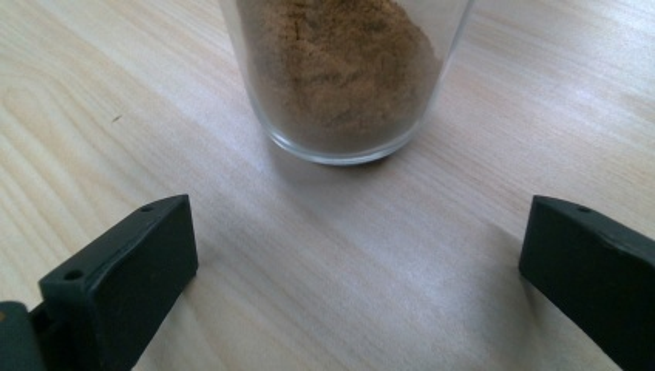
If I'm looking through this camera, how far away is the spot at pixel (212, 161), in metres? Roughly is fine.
0.15m
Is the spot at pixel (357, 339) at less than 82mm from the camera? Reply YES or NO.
NO
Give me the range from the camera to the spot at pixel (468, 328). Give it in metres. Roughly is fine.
0.11m
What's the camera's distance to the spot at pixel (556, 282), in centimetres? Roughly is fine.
8cm
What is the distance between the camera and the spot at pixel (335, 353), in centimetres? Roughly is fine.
11cm
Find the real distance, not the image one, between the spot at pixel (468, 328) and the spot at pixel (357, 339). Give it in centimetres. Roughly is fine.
4cm
